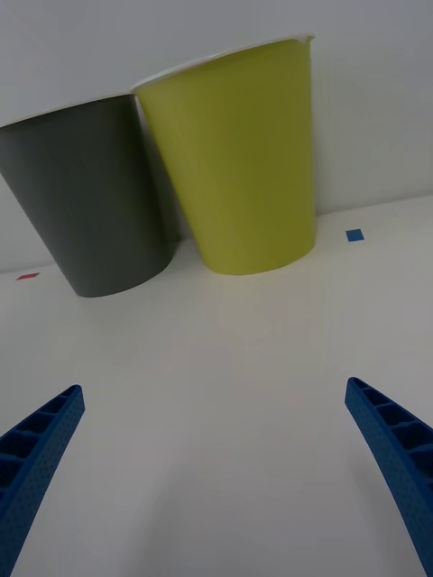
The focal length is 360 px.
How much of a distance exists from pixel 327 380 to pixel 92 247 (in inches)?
12.86

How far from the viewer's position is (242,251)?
16.59 inches

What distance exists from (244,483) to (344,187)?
17.92 inches

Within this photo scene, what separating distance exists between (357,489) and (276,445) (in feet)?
0.17

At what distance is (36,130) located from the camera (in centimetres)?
36.5

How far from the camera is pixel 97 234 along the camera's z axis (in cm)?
44.1

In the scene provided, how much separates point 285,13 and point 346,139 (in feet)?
0.57

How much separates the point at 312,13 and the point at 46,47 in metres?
0.35

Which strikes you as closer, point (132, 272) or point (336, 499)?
point (336, 499)

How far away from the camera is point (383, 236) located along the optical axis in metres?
0.43

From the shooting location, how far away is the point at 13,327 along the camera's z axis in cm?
47.1

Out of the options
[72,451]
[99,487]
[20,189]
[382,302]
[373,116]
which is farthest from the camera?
[373,116]

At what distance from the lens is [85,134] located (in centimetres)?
38.3

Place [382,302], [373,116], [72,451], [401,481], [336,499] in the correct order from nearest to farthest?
[401,481], [336,499], [72,451], [382,302], [373,116]

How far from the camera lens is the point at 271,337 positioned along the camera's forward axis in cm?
31.7

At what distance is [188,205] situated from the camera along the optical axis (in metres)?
0.43

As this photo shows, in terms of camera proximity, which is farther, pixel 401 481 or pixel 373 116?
pixel 373 116

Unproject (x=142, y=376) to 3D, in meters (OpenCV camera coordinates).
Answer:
(-0.064, 0.077, 0.314)

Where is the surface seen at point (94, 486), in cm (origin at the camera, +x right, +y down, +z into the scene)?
(-7.8, 12.8, 22.7)

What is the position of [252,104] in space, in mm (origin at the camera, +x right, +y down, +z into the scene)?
(35, -177, 336)

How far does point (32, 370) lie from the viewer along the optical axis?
367 mm

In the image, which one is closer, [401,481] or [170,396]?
[401,481]

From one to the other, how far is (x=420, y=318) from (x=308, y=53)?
282 millimetres
